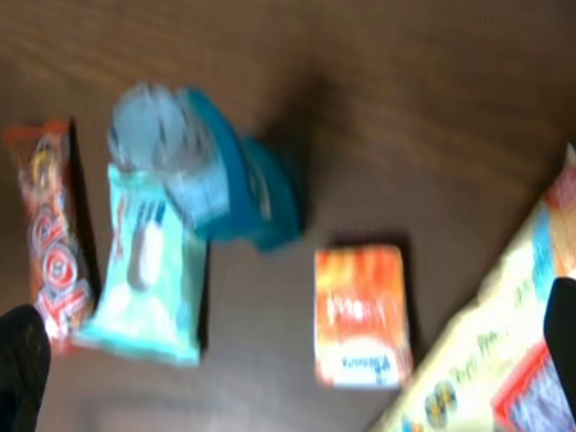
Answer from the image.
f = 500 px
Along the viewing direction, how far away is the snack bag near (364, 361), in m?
around 0.276 m

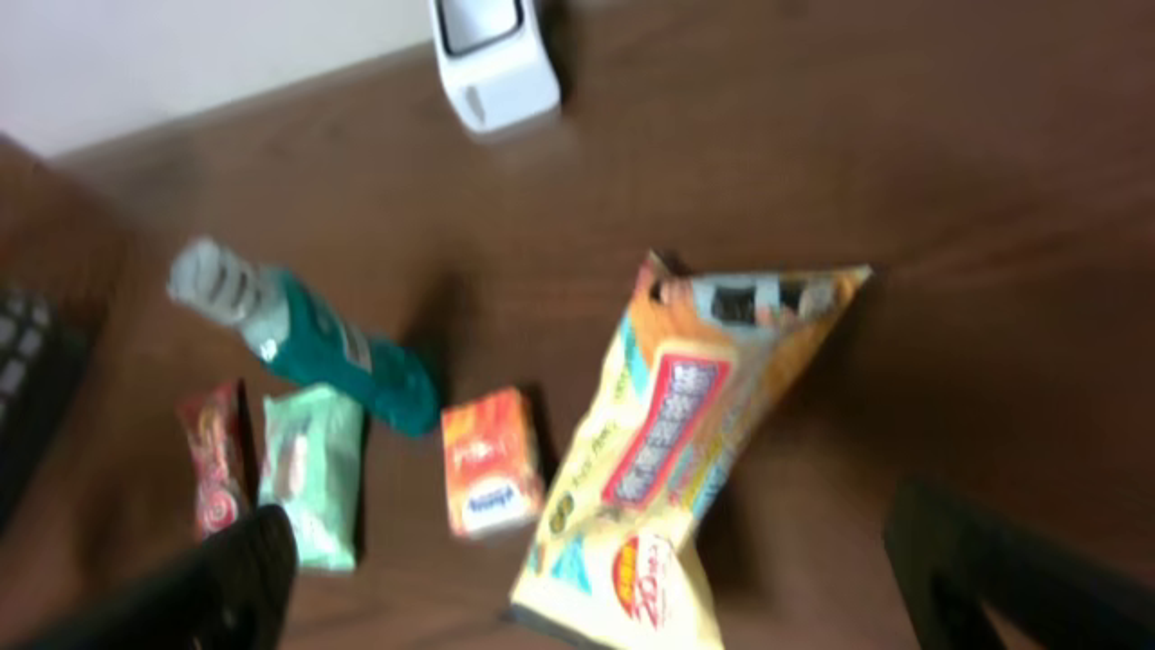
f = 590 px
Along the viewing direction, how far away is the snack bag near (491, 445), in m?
around 0.331 m

